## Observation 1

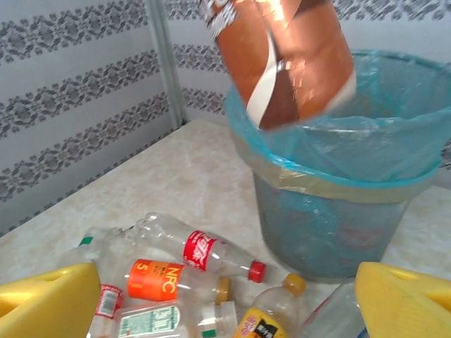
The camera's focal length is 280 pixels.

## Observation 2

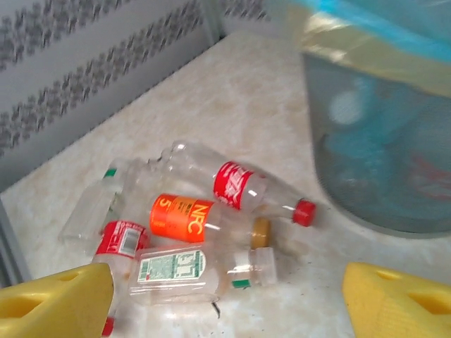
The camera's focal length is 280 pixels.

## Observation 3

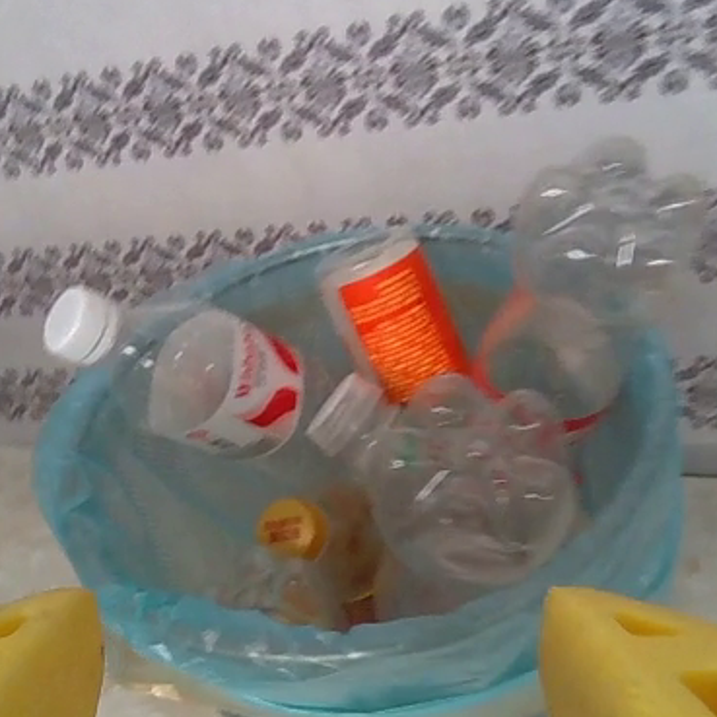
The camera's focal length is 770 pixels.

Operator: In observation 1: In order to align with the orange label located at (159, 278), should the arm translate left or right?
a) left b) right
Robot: a
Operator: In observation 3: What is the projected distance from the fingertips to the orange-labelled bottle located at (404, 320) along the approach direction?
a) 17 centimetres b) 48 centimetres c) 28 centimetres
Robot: c
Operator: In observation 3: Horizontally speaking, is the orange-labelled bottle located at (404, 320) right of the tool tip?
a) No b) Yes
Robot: b
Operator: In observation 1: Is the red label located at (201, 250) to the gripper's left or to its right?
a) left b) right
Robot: a
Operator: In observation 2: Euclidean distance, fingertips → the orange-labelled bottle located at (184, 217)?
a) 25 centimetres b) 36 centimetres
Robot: a
